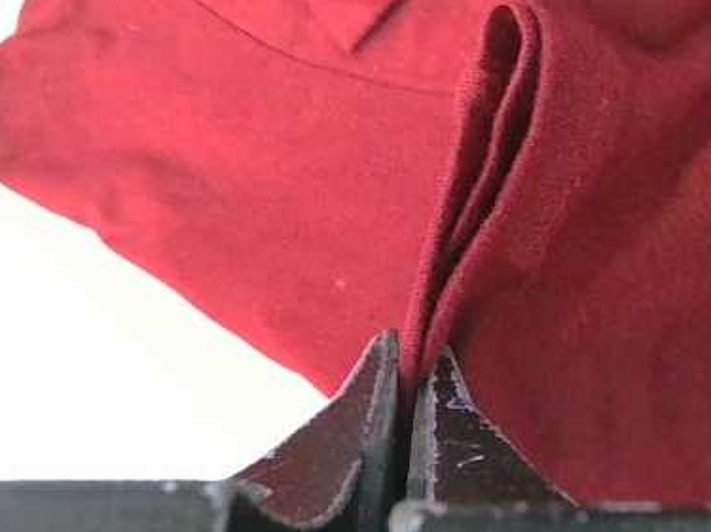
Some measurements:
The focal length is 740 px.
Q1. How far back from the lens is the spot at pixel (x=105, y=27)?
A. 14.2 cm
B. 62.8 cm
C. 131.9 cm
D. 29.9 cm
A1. D.

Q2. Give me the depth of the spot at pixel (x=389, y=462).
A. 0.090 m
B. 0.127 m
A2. A.

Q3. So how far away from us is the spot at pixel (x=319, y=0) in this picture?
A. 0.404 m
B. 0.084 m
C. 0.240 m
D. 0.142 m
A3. C.

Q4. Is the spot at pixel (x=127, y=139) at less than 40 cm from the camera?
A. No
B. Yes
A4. B.

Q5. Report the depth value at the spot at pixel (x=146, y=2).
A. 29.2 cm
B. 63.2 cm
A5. A.

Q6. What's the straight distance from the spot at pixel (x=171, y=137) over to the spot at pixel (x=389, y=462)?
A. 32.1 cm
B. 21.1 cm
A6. B.

